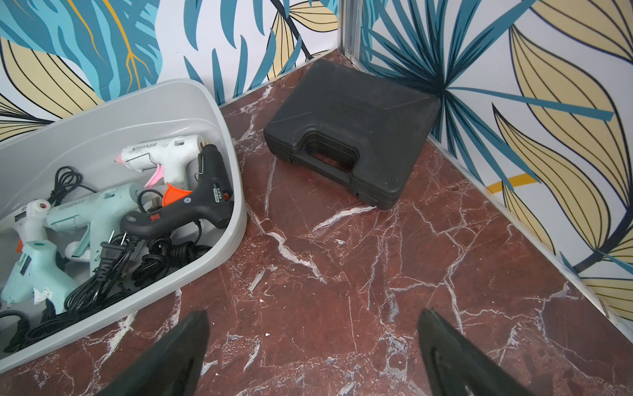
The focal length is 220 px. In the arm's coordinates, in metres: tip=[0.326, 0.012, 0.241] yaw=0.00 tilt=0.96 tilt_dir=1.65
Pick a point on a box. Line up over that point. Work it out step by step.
Box: pixel (236, 192)
Where the gripper would land: (331, 323)
Offset right in the image ≈ -0.112 m
Offset up in the image ≈ 0.137 m
Image right, in the arm's axes = (cos(yaw), sin(yaw)) = (cos(0.00), sin(0.00)) = (1.000, 0.000)
Image up, in the arm's axes = (-sin(yaw), cos(yaw)) = (0.000, 1.000)
Move = offset right · image right + offset up · image up = -0.112 · (1.000, 0.000) + 0.137 · (0.000, 1.000) = (-0.112, 0.137) m
Goal = tip + move = (0.326, 0.012) + (-0.112, 0.137) = (0.214, 0.149) m
Distance to move = √((-0.112)² + 0.137²) = 0.177 m
Lined up to begin with (within 0.02 m)? 0.177 ≥ 0.02, so no
